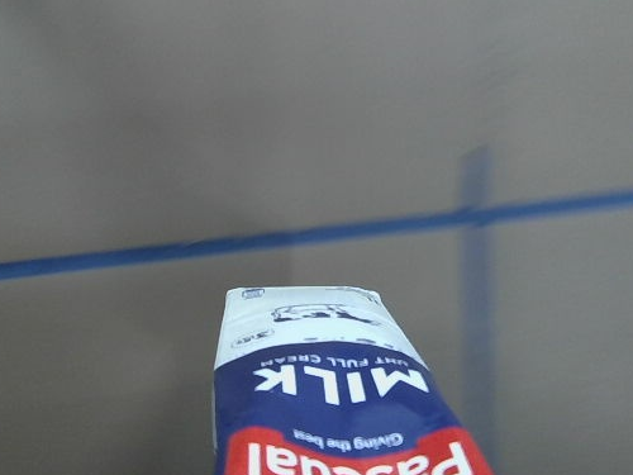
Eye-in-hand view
**Judge whether the spot at pixel x=115, y=94 lies more than 51 centimetres away from the camera. True or false?**
false

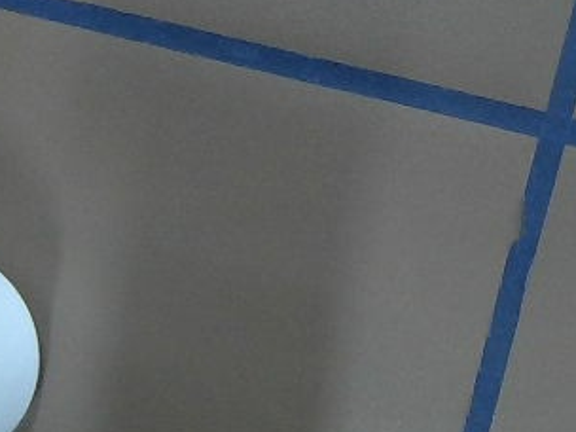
**Judge whether the spot at pixel x=36, y=184 lies more than 50 centimetres away from the camera. True or false?**
false

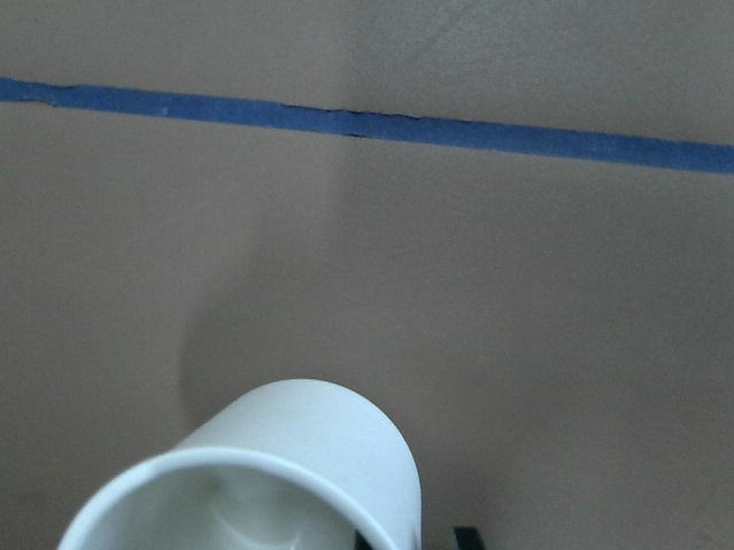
**Judge whether the spot at pixel x=628, y=16 lies more than 8 centimetres away from the camera. True or false?**
true

